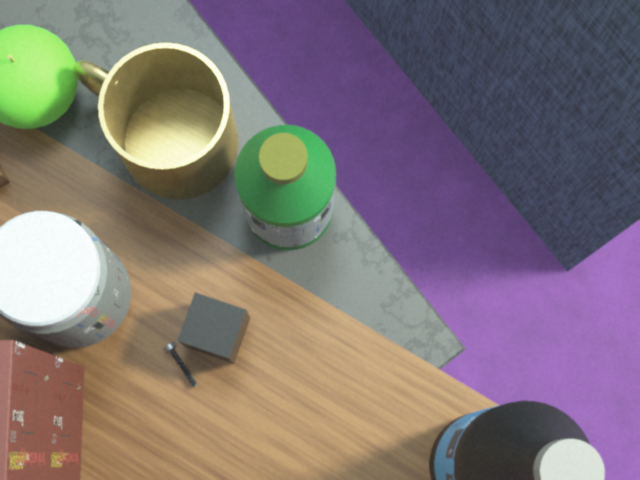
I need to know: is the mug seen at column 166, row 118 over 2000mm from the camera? No.
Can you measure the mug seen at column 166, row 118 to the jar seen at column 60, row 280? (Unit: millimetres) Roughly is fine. 194
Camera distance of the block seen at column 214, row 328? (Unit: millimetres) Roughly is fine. 804
